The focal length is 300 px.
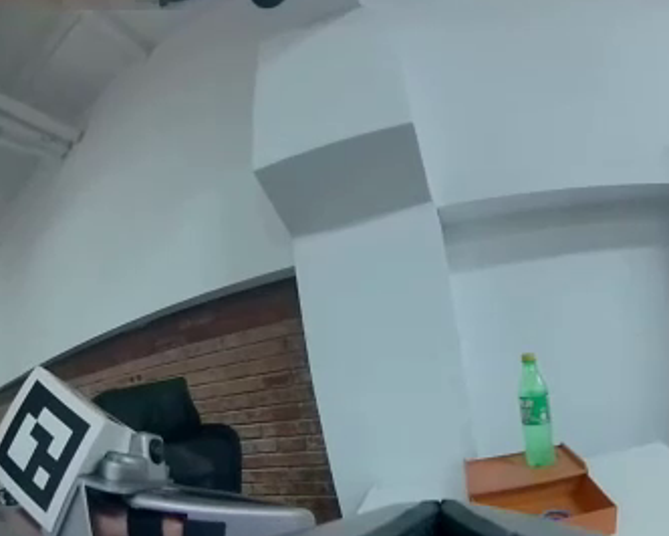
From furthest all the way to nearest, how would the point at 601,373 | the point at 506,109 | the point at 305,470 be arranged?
the point at 305,470 → the point at 506,109 → the point at 601,373

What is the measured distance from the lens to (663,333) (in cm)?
57.2

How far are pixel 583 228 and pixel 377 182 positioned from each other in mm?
649

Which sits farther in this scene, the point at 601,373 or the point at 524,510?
the point at 601,373

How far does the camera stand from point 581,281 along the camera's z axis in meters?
0.729

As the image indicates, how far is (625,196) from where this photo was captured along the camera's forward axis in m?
0.673

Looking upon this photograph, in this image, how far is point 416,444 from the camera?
659 millimetres

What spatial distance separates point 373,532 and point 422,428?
2.319 feet

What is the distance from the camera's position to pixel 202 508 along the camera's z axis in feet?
0.440

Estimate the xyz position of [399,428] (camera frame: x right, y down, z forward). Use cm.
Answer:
(14.9, 40.2, 68.6)

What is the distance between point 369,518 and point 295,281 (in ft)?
3.408

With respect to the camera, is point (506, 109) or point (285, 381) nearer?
point (506, 109)

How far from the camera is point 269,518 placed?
0.439 ft

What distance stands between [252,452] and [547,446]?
1.054m

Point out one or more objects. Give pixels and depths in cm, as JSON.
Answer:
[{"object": "box", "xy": [543, 486], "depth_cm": 36.3}]

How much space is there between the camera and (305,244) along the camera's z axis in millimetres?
904

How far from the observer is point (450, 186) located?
0.807 metres

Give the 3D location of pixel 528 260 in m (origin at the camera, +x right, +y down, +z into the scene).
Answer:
(0.577, -0.050, 0.810)
